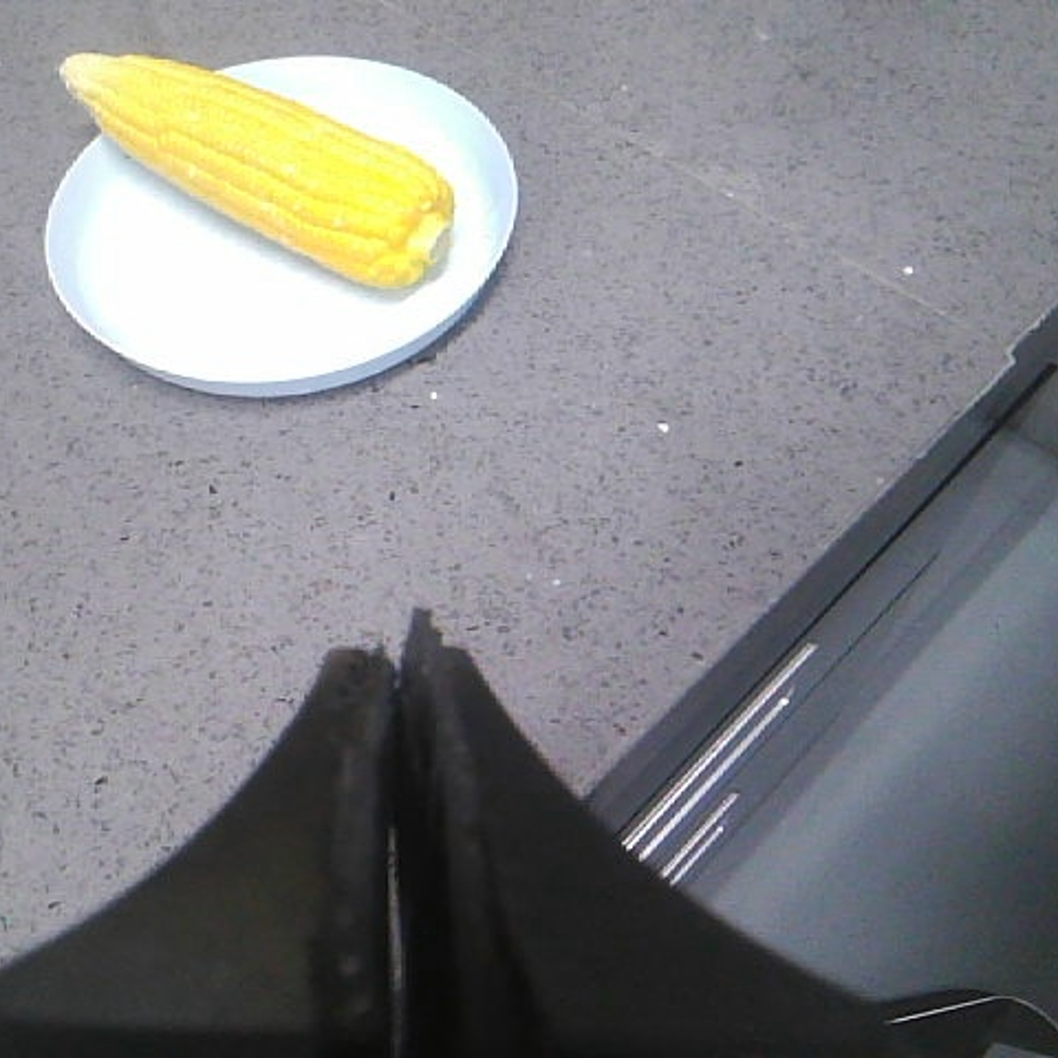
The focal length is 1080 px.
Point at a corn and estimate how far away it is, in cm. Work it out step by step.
Pixel: (267, 164)
Opposite edges: (222, 214), (281, 96)
Size in pixels = √((281 − 222)² + (214 − 96)²) = 132 px
Physical size ≈ 4.9 cm
Depth = focal length × physical size / size in pixels = 1080 × 4.9 / 132 = 40.1 cm
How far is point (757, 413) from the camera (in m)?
0.369
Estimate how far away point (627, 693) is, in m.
0.315
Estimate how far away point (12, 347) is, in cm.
41.2
